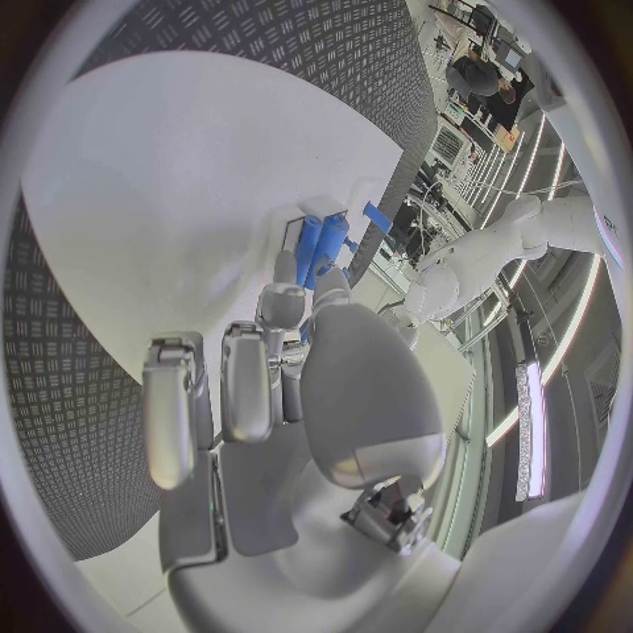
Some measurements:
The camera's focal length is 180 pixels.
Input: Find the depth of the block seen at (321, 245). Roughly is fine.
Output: The range from the camera to the block seen at (321, 245) is 145 millimetres.
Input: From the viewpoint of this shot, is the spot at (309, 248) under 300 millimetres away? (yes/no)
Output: yes
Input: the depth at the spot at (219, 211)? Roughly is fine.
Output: The distance from the camera to the spot at (219, 211) comes out to 77 millimetres.
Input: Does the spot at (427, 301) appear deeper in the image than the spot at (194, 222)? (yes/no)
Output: yes
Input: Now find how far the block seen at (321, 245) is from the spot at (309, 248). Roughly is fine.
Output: The vector from the spot at (309, 248) to the block seen at (321, 245) has a length of 15 millimetres.
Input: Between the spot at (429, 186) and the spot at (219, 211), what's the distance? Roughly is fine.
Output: Taking depth into account, the spot at (429, 186) and the spot at (219, 211) are 797 millimetres apart.
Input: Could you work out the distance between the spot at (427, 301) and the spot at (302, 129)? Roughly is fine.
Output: The vector from the spot at (427, 301) to the spot at (302, 129) has a length of 353 millimetres.
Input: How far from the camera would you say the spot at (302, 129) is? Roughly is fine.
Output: The spot at (302, 129) lies at roughly 83 millimetres from the camera.
